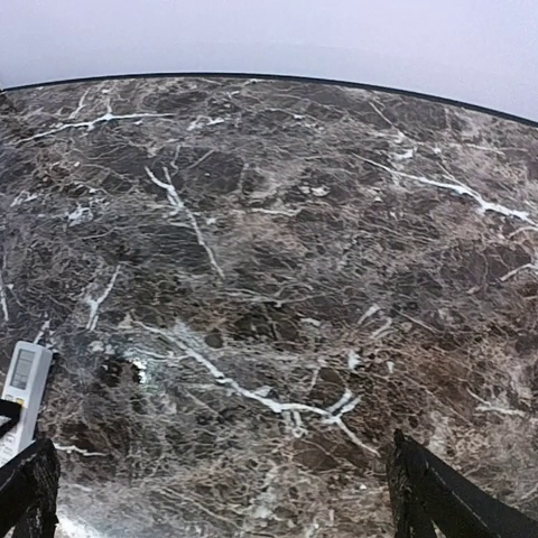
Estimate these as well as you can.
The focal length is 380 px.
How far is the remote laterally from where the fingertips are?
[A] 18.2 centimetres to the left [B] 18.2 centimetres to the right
[A]
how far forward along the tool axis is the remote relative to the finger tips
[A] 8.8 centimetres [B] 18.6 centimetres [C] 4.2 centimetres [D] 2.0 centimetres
[B]
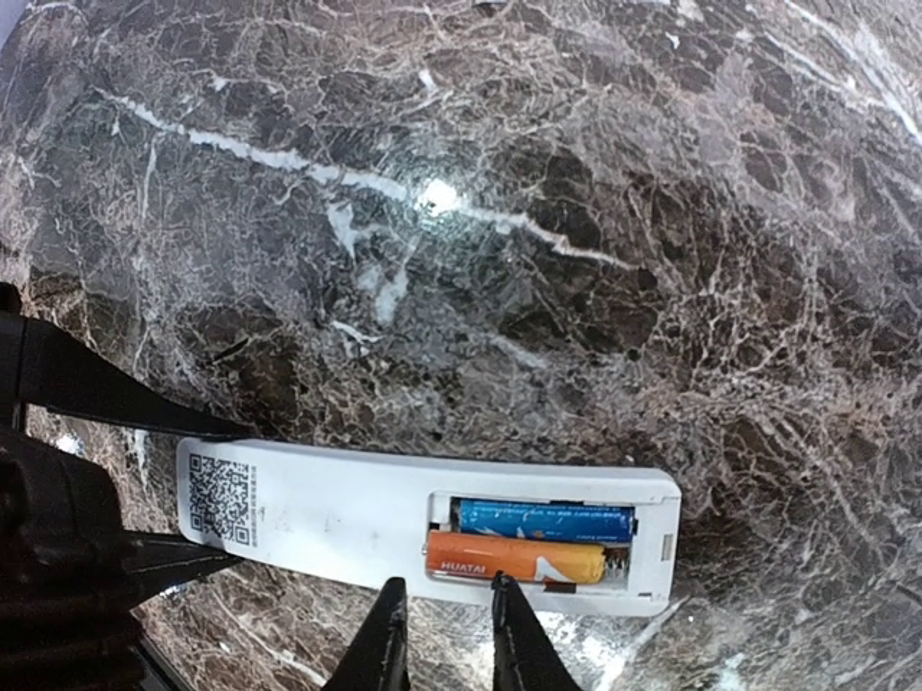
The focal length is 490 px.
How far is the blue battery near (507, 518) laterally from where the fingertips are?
1.4 centimetres to the right
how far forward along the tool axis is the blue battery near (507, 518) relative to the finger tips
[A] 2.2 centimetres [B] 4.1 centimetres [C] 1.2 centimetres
[A]
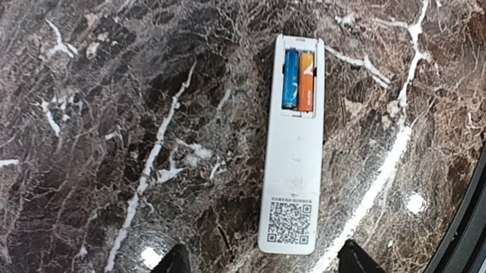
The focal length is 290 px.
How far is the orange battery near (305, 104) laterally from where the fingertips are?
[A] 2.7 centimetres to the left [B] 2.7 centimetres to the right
[B]
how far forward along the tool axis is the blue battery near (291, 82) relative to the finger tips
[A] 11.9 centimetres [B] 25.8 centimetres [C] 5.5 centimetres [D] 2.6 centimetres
[A]
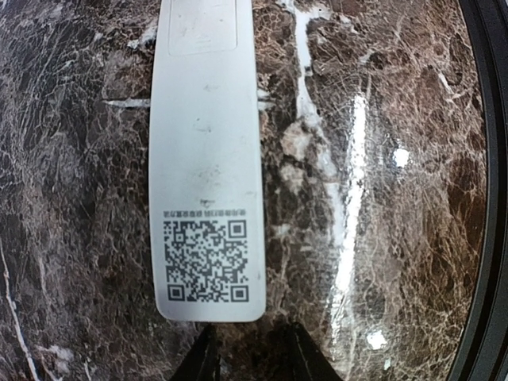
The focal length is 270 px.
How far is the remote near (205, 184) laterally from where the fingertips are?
1.5 centimetres to the left
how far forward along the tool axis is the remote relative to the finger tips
0.9 centimetres
